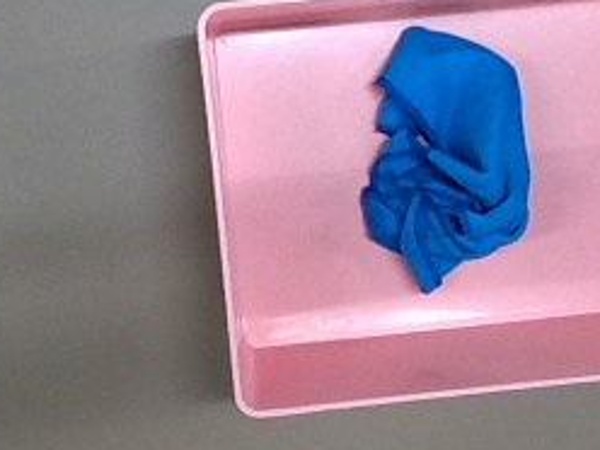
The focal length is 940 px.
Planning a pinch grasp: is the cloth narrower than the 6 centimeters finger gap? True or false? False.
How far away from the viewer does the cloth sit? 58.5 centimeters.
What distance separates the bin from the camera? 63.2 centimeters.
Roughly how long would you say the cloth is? 16.2 centimeters.
